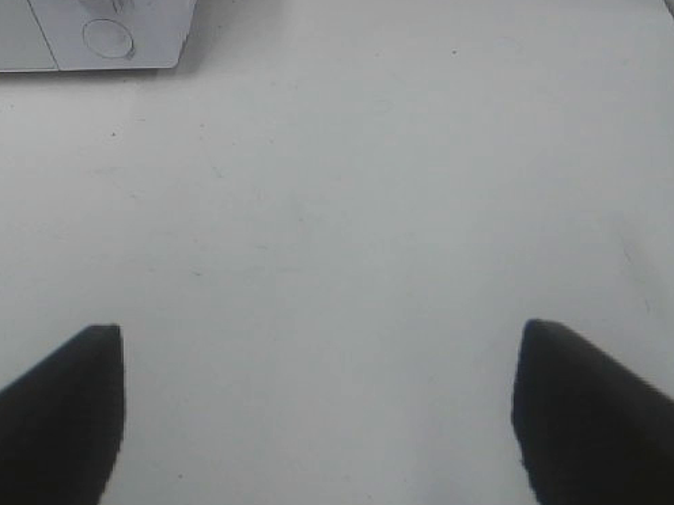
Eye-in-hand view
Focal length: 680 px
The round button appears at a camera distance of 20 inches.
